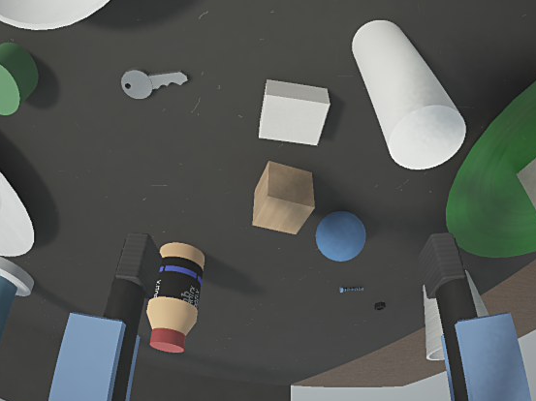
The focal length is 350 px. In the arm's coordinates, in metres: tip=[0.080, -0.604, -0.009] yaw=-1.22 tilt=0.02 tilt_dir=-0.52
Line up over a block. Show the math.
Block: pixel (293, 112)
Going straight down, the gripper lands at: (287, 114)
Gap right in the picture ≈ 0.002 m
Gap up in the picture ≈ 0.000 m
Picture right, in the arm's axes = (cos(yaw), sin(yaw)) = (cos(-1.22), sin(-1.22)) = (0.344, -0.939)
Picture up, in the arm's axes = (-sin(yaw), cos(yaw)) = (0.939, 0.344)
Move = gap right × picture right + gap up × picture up = 0.002 × (0.344, -0.939) + 0.000 × (0.939, 0.344) = (0.001, -0.002) m
Target = tip + move = (0.080, -0.604) + (0.001, -0.002) = (0.081, -0.606) m
Distance to move = √(0.001² + (-0.002)²) = 0.002 m
Lined up already (within 0.02 m)? 0.002 < 0.02, so yes
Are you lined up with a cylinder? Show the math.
Cylinder: pixel (407, 98)
Going straight down, the gripper lands at: (287, 114)
Gap right in the picture ≈ 0.042 m
Gap up in the picture ≈ 0.047 m
Picture right, in the arm's axes = (cos(yaw), sin(yaw)) = (cos(-1.22), sin(-1.22)) = (0.344, -0.939)
Picture up, in the arm's axes = (-sin(yaw), cos(yaw)) = (0.939, 0.344)
Move = gap right × picture right + gap up × picture up = 0.042 × (0.344, -0.939) + 0.047 × (0.939, 0.344) = (0.059, -0.023) m
Target = tip + move = (0.080, -0.604) + (0.059, -0.023) = (0.139, -0.627) m
Distance to move = √(0.059² + (-0.023)²) = 0.063 m
Lined up (within 0.02 m)? 0.063 ≥ 0.02, so no
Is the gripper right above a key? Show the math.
Key: pixel (148, 81)
Going straight down, the gripper lands at: (287, 114)
Gap right in the picture ≈ -0.081 m
Gap up in the picture ≈ 0.017 m
Picture right, in the arm's axes = (cos(yaw), sin(yaw)) = (cos(-1.22), sin(-1.22)) = (0.344, -0.939)
Picture up, in the arm's axes = (-sin(yaw), cos(yaw)) = (0.939, 0.344)
Move = gap right × picture right + gap up × picture up = -0.081 × (0.344, -0.939) + 0.017 × (0.939, 0.344) = (-0.012, 0.082) m
Target = tip + move = (0.080, -0.604) + (-0.012, 0.082) = (0.068, -0.522) m
Distance to move = √((-0.012)² + 0.082²) = 0.083 m
Lined up (within 0.02 m)? 0.083 ≥ 0.02, so no
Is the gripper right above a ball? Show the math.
Ball: pixel (340, 235)
Going straight down, the gripper lands at: (287, 114)
Gap right in the picture ≈ 0.038 m
Gap up in the picture ≈ -0.099 m
Picture right, in the arm's axes = (cos(yaw), sin(yaw)) = (cos(-1.22), sin(-1.22)) = (0.344, -0.939)
Picture up, in the arm's axes = (-sin(yaw), cos(yaw)) = (0.939, 0.344)
Move = gap right × picture right + gap up × picture up = 0.038 × (0.344, -0.939) + (-0.099) × (0.939, 0.344) = (-0.080, -0.070) m
Target = tip + move = (0.080, -0.604) + (-0.080, -0.070) = (0.000, -0.674) m
Distance to move = √((-0.080)² + (-0.070)²) = 0.106 m
Lined up (within 0.02 m)? 0.106 ≥ 0.02, so no
